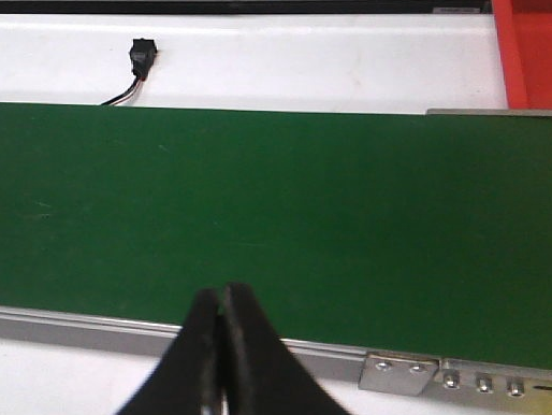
Is the target, the red tray @ (529, 36), left or right of where the fingers are?
A: right
B: left
A: right
Tell me whether the jaws would still fall short of the red tray @ (529, 36) once pushed 20 cm along their axis.
A: No
B: Yes
B: Yes
Compute the up-down displacement of the red tray @ (529, 36) from the gripper's pointing axis in the tool frame.
A: up 3.1 cm
B: down 3.1 cm
A: up 3.1 cm
